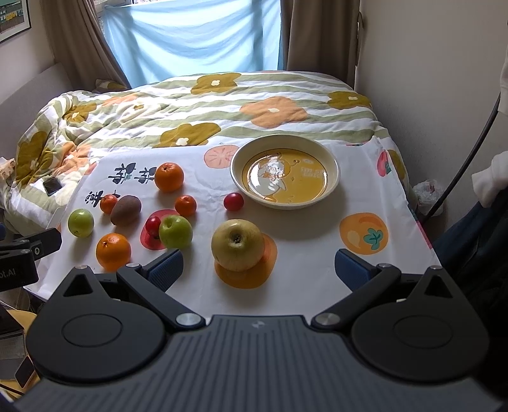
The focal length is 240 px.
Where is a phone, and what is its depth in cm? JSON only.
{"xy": [53, 183], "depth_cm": 75.2}
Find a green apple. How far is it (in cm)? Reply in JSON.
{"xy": [175, 229], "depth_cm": 32.5}
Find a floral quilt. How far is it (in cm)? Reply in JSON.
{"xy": [78, 127], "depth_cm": 96.1}
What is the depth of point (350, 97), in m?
1.056
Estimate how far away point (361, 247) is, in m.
0.343
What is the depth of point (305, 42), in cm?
127.4
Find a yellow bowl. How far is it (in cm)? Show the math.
Location: (286, 172)
Endpoints: (230, 169), (340, 174)
Span in pixels = √((340 - 230)² + (174 - 169)²) = 110 px
Real span ≈ 19.8 cm
Depth = focal length × real span / span in pixels = 240 × 19.8 / 110 = 43.2 cm
